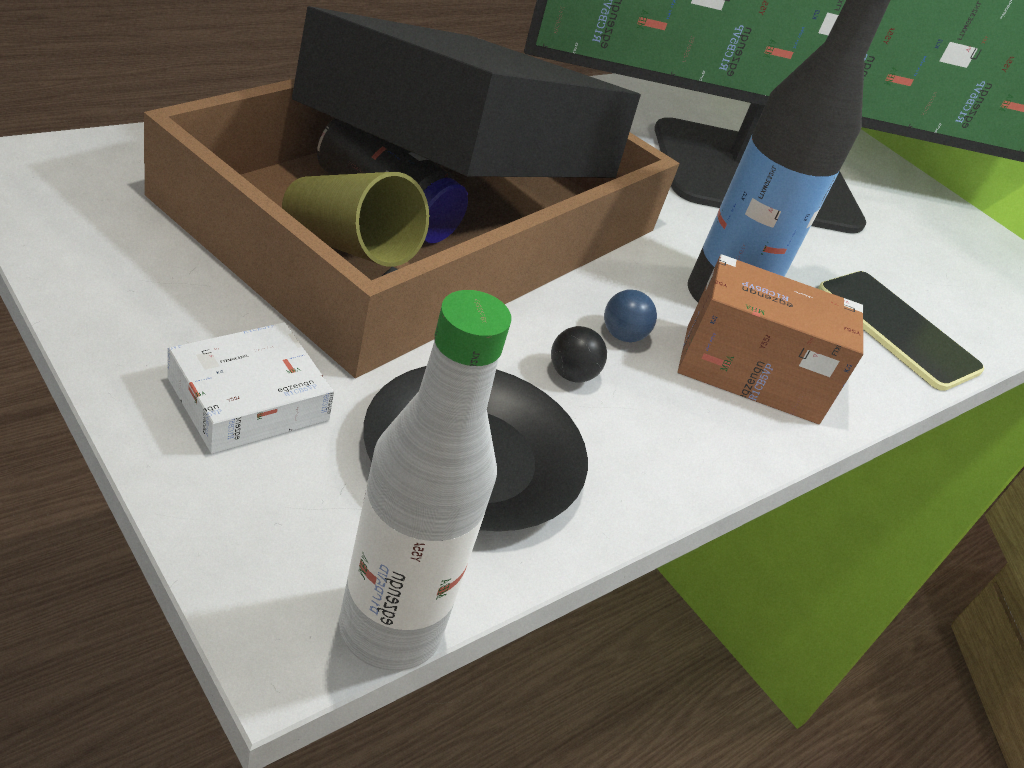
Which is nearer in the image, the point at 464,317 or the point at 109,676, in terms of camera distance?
the point at 464,317

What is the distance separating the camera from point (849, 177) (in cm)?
115.0

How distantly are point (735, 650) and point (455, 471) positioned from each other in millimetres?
1384

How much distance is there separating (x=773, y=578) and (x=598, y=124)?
3.243ft

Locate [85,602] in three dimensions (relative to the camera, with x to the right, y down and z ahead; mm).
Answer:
(-645, 330, 1496)

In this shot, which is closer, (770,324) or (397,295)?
(397,295)

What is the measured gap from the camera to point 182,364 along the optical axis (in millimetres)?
636

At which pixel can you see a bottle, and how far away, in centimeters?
[427,494], 45.0 centimeters

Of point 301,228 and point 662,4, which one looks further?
point 662,4

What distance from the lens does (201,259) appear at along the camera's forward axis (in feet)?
2.50

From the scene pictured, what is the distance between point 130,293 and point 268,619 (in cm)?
29.4

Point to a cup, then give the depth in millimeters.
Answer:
(380,216), 783 millimeters

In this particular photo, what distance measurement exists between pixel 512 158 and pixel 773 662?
1.17 meters

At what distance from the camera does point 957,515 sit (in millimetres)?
1295

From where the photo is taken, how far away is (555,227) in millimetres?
798

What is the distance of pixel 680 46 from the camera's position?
98.4 centimetres

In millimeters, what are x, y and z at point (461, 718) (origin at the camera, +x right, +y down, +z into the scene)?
(-77, 508, 1502)

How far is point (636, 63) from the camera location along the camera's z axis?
994 millimetres

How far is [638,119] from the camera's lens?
1.13 metres
